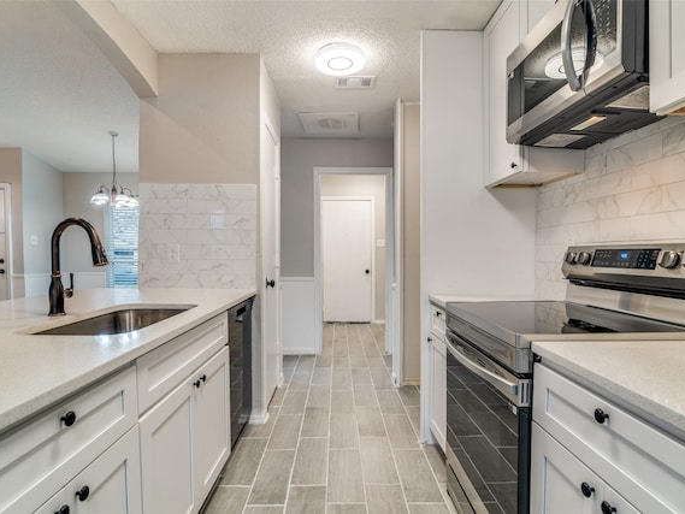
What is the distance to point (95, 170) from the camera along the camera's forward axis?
5736 millimetres

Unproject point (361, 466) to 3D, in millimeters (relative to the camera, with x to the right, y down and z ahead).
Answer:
(102, 1115, 1919)

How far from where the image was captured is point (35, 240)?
16.5ft

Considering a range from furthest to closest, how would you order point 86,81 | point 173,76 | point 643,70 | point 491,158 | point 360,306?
1. point 360,306
2. point 86,81
3. point 173,76
4. point 491,158
5. point 643,70

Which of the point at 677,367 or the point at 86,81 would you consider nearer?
the point at 677,367

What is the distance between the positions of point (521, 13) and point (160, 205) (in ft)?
7.55

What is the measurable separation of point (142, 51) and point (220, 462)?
2.37 m

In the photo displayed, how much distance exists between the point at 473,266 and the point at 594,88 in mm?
1154

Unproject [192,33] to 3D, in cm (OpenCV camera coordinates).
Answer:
(-90, -133, 215)

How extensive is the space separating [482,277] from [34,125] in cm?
473

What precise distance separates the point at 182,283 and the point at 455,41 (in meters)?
2.26

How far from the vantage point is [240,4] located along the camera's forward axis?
1885 millimetres

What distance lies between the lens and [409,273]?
3034 mm

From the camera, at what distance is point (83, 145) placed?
4.51 m

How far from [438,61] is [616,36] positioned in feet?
4.01

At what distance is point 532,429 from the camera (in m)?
1.02

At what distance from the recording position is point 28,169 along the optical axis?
4.87 meters

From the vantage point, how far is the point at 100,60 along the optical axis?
8.39 ft

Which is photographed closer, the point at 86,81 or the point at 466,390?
the point at 466,390

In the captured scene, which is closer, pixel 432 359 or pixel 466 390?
pixel 466 390

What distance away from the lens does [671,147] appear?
4.15 feet

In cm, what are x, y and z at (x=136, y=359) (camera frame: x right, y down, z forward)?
(-57, 29, 101)

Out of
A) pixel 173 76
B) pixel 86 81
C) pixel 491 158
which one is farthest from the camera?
pixel 86 81
